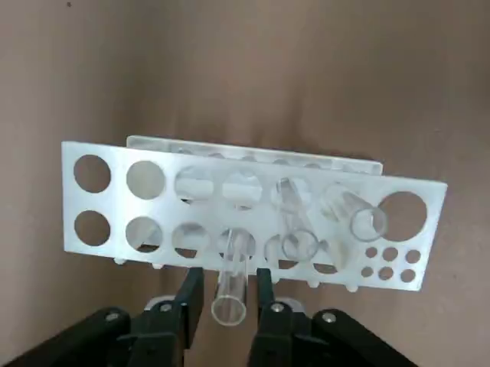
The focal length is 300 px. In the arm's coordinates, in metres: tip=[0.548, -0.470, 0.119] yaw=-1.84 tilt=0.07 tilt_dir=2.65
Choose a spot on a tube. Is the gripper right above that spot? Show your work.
Tube: pixel (233, 284)
Going straight down, the gripper lands at: (230, 283)
Gap right in the picture ≈ 0.003 m
Gap up in the picture ≈ 0.009 m
Picture right, in the arm's axes = (cos(yaw), sin(yaw)) = (cos(-1.84), sin(-1.84)) = (-0.266, -0.964)
Picture up, in the arm's axes = (-sin(yaw), cos(yaw)) = (0.964, -0.266)
Move = gap right · picture right + gap up · picture up = 0.003 · (-0.266, -0.964) + 0.009 · (0.964, -0.266) = (0.008, -0.005) m
Goal = tip + move = (0.548, -0.470) + (0.008, -0.005) = (0.556, -0.475) m
Distance to move = √(0.008² + (-0.005)²) = 0.009 m
Lined up (within 0.02 m)? 0.009 < 0.02, so yes
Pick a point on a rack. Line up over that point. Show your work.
Rack: pixel (253, 215)
Going straight down, the gripper lands at: (230, 283)
Gap right in the picture ≈ 0.012 m
Gap up in the picture ≈ 0.031 m
Picture right, in the arm's axes = (cos(yaw), sin(yaw)) = (cos(-1.84), sin(-1.84)) = (-0.266, -0.964)
Picture up, in the arm's axes = (-sin(yaw), cos(yaw)) = (0.964, -0.266)
Move = gap right · picture right + gap up · picture up = 0.012 · (-0.266, -0.964) + 0.031 · (0.964, -0.266) = (0.027, -0.020) m
Goal = tip + move = (0.548, -0.470) + (0.027, -0.020) = (0.575, -0.490) m
Distance to move = √(0.027² + (-0.020)²) = 0.034 m
Lined up already (within 0.02 m)? 0.034 ≥ 0.02, so no
